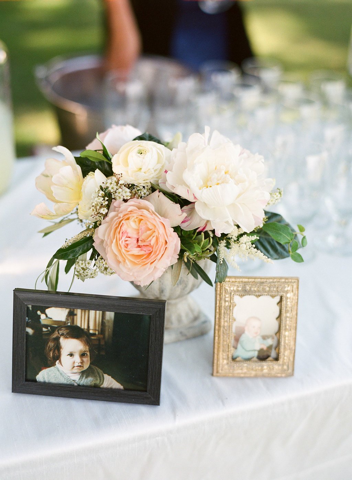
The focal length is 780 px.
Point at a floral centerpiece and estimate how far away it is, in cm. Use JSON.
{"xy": [162, 208], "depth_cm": 89.0}
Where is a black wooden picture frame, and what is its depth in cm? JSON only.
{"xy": [96, 306], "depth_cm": 92.5}
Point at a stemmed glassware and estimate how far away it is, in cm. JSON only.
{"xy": [125, 101], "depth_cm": 185.8}
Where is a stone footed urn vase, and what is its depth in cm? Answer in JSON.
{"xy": [179, 304], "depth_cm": 106.0}
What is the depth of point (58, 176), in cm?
89.6
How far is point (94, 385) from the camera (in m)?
0.954
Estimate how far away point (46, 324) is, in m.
0.934
